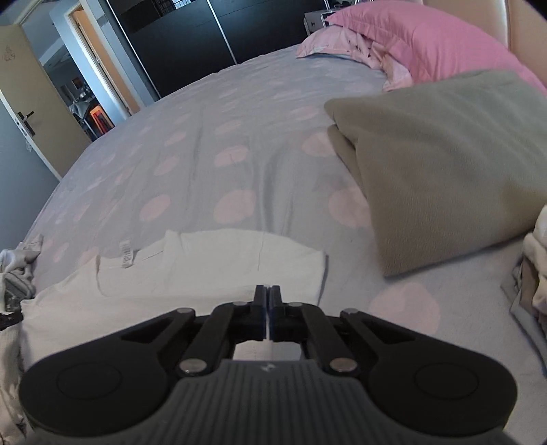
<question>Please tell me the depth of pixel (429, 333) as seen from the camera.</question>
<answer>Roughly 180 millimetres</answer>
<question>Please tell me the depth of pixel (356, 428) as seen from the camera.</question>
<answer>Roughly 36 millimetres</answer>
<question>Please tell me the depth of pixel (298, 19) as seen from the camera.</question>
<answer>Roughly 1507 millimetres</answer>
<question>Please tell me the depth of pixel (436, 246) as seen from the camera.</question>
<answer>Roughly 197 millimetres</answer>
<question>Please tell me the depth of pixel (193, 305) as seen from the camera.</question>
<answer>Roughly 274 millimetres</answer>
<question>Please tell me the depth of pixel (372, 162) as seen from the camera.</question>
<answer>Roughly 249 millimetres</answer>
